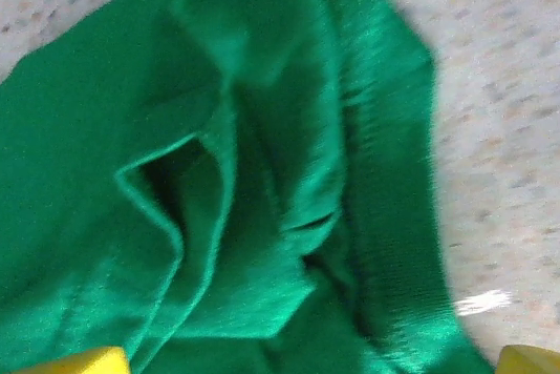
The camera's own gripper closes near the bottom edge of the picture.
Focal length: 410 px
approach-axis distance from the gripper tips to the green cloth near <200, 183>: 4.1 centimetres
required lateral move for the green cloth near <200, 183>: left
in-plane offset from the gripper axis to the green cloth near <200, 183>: left by 3.1 centimetres and up by 2.8 centimetres
